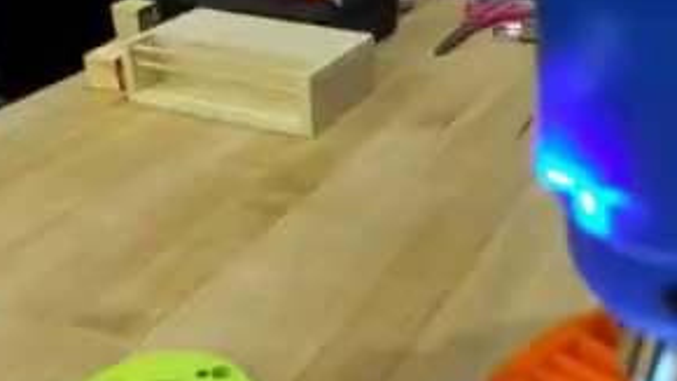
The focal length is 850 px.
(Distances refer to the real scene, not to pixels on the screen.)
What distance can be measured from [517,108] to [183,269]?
0.34m

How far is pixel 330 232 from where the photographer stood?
0.56m

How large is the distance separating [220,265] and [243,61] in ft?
0.79

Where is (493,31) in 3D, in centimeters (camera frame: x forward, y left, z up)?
(91.2, -16.6, 16.8)

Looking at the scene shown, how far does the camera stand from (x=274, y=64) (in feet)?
2.30

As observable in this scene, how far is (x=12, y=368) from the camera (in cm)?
44.9

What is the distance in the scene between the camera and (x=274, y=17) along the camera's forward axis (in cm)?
81.4

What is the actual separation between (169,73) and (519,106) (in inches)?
11.96

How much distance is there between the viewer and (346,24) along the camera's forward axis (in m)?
0.82

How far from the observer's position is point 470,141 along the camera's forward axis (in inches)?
26.66

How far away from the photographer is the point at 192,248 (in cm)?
54.9

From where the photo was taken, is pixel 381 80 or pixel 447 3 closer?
pixel 381 80

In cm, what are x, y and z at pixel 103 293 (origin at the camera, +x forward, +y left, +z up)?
(50.7, 13.6, -6.1)

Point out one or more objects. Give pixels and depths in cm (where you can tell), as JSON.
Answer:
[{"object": "wooden block", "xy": [232, 64], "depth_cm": 72.4}, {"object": "screwdriver", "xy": [589, 204]}]

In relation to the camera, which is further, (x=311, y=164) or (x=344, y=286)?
(x=311, y=164)

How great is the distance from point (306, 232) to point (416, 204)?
0.267 ft

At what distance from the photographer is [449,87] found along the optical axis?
0.78 meters

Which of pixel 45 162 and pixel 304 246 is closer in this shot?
pixel 304 246
